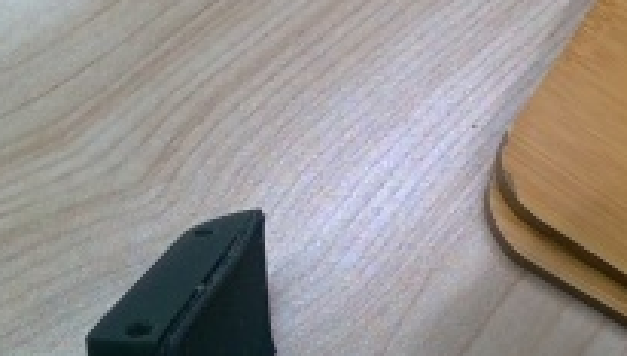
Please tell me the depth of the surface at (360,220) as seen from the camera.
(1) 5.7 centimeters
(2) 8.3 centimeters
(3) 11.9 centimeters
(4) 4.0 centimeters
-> (3)
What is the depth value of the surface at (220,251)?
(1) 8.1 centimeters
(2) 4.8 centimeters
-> (1)
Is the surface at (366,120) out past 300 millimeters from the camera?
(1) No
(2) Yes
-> (1)
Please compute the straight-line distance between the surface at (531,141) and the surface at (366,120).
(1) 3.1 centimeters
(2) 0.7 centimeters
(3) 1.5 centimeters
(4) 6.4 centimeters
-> (1)
